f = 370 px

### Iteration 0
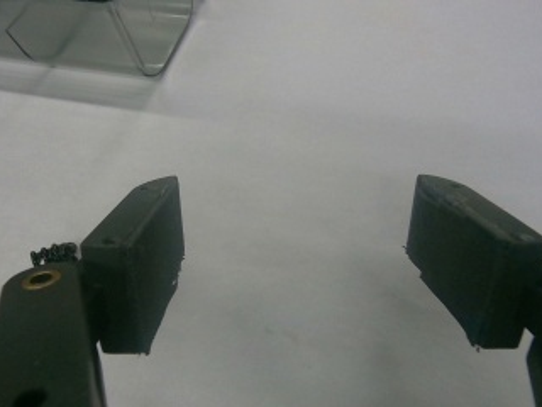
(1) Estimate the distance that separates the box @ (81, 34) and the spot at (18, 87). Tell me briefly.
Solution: Straight-line distance, the box @ (81, 34) to the spot at (18, 87): 0.059 m.

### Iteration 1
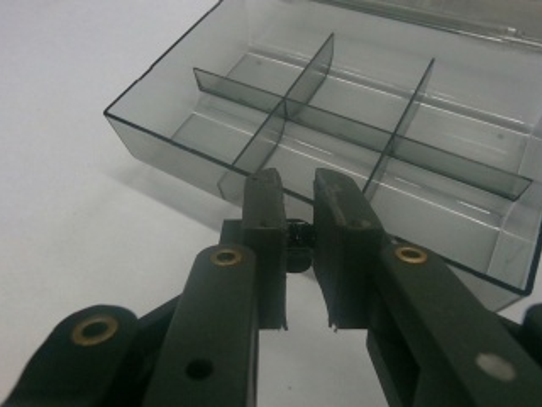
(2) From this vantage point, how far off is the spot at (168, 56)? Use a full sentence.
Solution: The depth of the spot at (168, 56) is 0.188 m.
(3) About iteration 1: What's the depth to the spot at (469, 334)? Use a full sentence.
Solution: The range from the camera to the spot at (469, 334) is 0.054 m.
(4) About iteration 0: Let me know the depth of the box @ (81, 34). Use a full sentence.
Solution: The box @ (81, 34) is at a depth of 0.148 m.

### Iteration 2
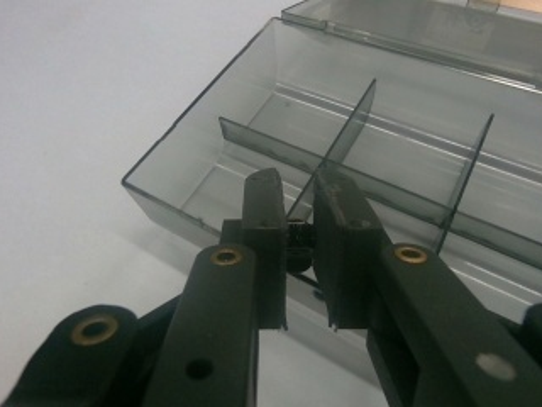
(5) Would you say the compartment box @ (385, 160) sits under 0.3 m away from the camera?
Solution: Yes.
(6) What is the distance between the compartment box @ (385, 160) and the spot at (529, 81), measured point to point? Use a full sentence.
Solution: The actual distance between the compartment box @ (385, 160) and the spot at (529, 81) is close to 0.069 m.
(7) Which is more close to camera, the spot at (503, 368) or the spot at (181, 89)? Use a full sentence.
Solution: Between the spot at (503, 368) and the spot at (181, 89), the one closer to the camera is the spot at (503, 368).

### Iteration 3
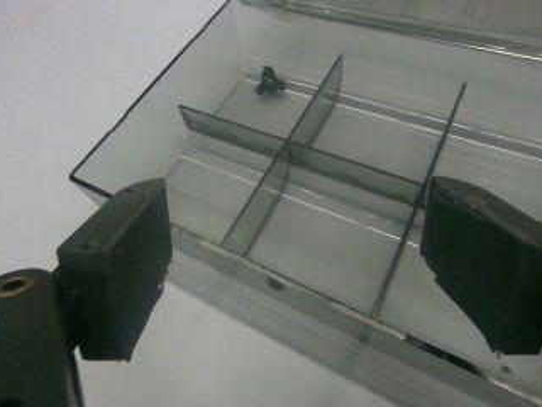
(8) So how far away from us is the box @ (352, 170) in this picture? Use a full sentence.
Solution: The box @ (352, 170) sits 0.153 m from the camera.
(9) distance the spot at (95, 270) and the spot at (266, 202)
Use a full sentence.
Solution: Between the spot at (95, 270) and the spot at (266, 202), the distance is 0.101 m.
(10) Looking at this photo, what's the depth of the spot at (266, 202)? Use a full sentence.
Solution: Looking through the camera, the spot at (266, 202) is about 0.161 m away.

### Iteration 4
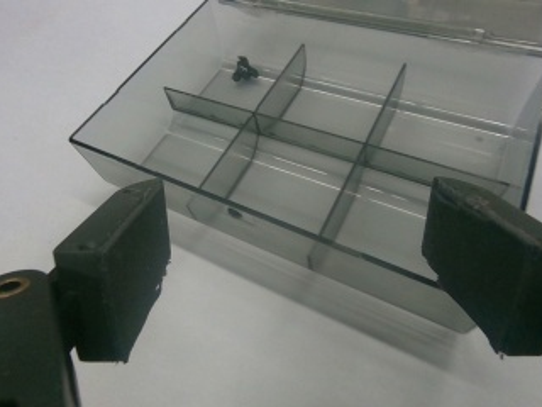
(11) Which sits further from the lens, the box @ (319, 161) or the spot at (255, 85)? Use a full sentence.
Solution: Of the spot at (255, 85) and the box @ (319, 161), the one farther from the camera is the spot at (255, 85).
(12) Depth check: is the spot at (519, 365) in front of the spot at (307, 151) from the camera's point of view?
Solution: Yes.
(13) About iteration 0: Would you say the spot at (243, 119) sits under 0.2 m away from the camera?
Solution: Yes.
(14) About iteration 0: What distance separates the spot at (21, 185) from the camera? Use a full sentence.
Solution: The spot at (21, 185) has a depth from the camera of 0.152 m.

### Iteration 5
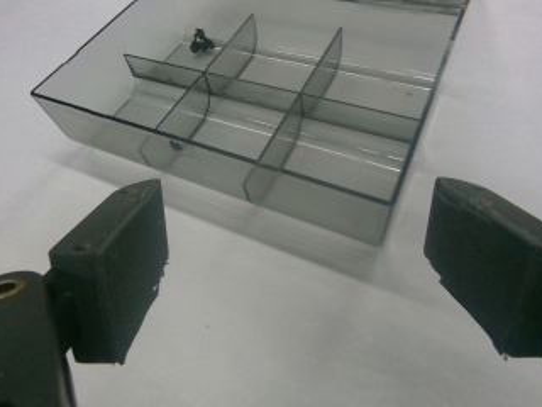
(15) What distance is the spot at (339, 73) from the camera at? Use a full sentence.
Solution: The distance between the lens and the spot at (339, 73) is 0.224 m.
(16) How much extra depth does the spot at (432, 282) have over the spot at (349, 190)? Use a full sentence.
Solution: The camera's distance to the spot at (432, 282) is greater than its distance to the spot at (349, 190) by 0.026 m.
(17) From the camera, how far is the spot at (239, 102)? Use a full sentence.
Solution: Relative to the camera, the spot at (239, 102) sits at a depth of 0.213 m.
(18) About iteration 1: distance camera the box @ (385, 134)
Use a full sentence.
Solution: Along the camera's viewing axis, the box @ (385, 134) is 0.175 m out.
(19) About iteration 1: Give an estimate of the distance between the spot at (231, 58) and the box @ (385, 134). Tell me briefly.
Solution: Straight-line distance, the spot at (231, 58) to the box @ (385, 134): 0.118 m.
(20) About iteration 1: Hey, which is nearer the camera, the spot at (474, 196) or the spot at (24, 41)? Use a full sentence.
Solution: Of the spot at (474, 196) and the spot at (24, 41), nearest the camera position is the spot at (474, 196).
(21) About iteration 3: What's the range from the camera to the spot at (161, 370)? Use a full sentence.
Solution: The photo places the spot at (161, 370) at a depth of 0.142 m.
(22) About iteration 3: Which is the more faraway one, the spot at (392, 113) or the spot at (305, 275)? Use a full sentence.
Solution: Of the spot at (392, 113) and the spot at (305, 275), the one with the larger depth is the spot at (392, 113).
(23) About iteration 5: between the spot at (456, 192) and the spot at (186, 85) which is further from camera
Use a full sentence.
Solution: Between the spot at (456, 192) and the spot at (186, 85), the greater distance from the camera belongs to the spot at (186, 85).
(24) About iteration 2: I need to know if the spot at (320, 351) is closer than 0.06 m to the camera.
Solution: No.
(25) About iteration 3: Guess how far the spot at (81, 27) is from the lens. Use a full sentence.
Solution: The spot at (81, 27) lies at roughly 0.273 m from the camera.
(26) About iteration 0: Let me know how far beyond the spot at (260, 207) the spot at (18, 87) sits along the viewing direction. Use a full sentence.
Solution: Compared with the spot at (260, 207), the spot at (18, 87) is farther from the lens by 0.042 m.
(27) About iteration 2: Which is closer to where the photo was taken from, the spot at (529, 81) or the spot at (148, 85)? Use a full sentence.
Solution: Of the spot at (529, 81) and the spot at (148, 85), the lower depth value goes to the spot at (529, 81).
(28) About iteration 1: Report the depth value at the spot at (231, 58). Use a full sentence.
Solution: The spot at (231, 58) has a depth from the camera of 0.236 m.
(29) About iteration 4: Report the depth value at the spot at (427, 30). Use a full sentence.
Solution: The photo places the spot at (427, 30) at a depth of 0.178 m.
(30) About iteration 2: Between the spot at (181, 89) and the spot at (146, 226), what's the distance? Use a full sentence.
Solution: The distance separating the spot at (181, 89) and the spot at (146, 226) is roughly 0.100 m.
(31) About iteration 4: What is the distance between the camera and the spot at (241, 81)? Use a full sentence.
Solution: The spot at (241, 81) has a depth from the camera of 0.237 m.
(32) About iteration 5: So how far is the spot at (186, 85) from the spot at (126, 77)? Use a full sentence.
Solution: The segment joining the spot at (186, 85) and the spot at (126, 77) has a length of 0.041 m.
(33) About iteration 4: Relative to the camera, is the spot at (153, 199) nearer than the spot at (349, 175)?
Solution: Yes.
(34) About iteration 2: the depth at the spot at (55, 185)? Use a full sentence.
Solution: The camera sees the spot at (55, 185) at a depth of 0.207 m.
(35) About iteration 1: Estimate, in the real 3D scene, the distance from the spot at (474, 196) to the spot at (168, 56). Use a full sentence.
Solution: The actual distance between the spot at (474, 196) and the spot at (168, 56) is close to 0.166 m.
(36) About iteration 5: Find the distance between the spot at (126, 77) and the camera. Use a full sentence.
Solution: Relative to the camera, the spot at (126, 77) sits at a depth of 0.229 m.
